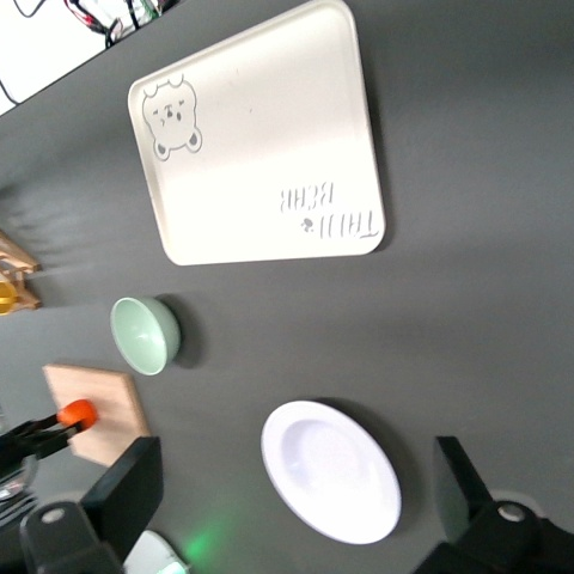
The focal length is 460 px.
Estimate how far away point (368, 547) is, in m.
0.681
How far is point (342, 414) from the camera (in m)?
0.588
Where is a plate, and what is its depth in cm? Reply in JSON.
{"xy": [330, 471], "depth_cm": 66.6}
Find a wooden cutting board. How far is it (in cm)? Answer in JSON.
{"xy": [109, 389], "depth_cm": 94.0}
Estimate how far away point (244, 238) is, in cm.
63.0
